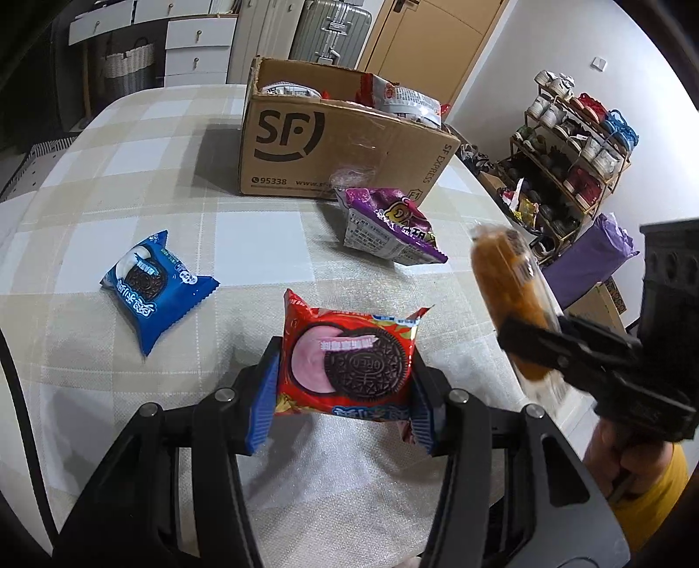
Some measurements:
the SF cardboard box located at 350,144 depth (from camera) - 24.3 centimetres
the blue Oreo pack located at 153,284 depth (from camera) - 15.5 centimetres
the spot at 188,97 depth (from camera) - 39.1 centimetres
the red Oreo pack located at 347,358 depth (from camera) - 9.7 centimetres
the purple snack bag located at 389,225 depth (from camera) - 23.9 centimetres
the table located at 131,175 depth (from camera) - 24.2 centimetres
